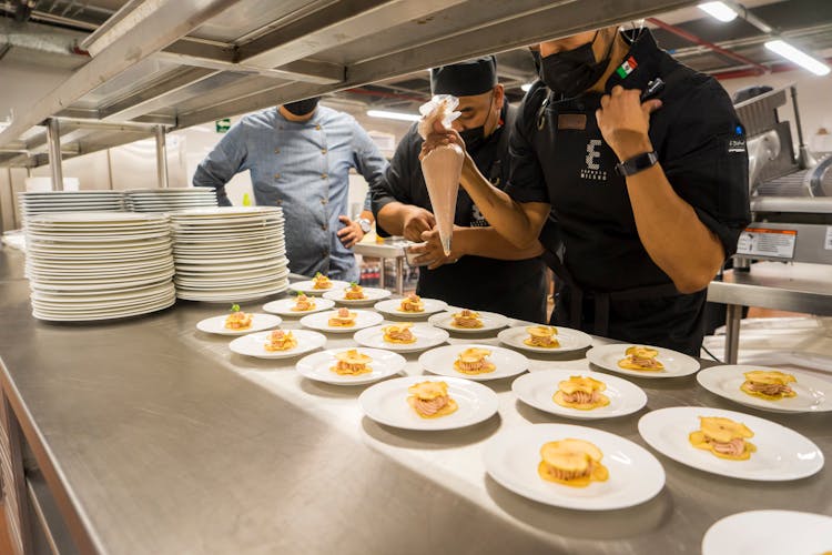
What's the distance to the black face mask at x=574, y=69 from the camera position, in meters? 1.644 m
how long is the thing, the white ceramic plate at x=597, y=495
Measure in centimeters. 26.4 cm
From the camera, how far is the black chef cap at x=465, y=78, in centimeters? 220.2 cm
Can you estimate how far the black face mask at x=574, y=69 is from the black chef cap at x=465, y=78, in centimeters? 62.0 cm
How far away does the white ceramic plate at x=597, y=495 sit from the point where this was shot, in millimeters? 928 mm
